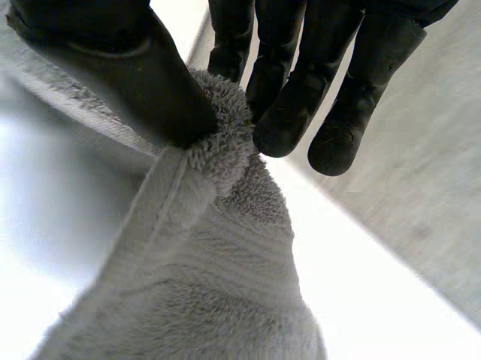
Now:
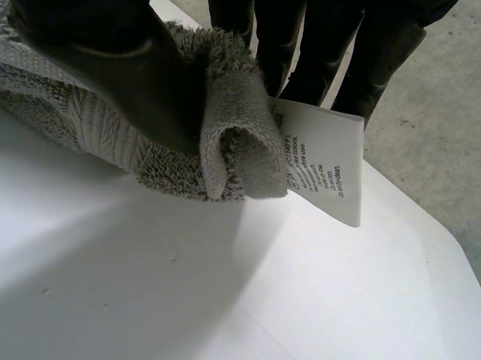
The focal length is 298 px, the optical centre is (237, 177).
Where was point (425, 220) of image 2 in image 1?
out of view
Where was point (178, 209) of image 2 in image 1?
out of view
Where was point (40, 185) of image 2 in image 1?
out of view
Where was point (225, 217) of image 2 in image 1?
out of view
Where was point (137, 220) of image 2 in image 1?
out of view
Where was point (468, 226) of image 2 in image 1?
out of view
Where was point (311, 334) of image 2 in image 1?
out of view
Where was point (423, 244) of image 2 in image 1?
out of view
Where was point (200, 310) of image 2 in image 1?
out of view
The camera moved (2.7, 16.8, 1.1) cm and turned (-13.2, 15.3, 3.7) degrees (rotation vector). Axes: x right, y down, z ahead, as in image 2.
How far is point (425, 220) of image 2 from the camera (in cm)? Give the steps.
Same point in image 1: out of view, so can't triangulate
Depth ~ 54.5 cm
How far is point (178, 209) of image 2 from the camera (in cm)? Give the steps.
Same point in image 1: out of view, so can't triangulate
Depth ~ 19.9 cm
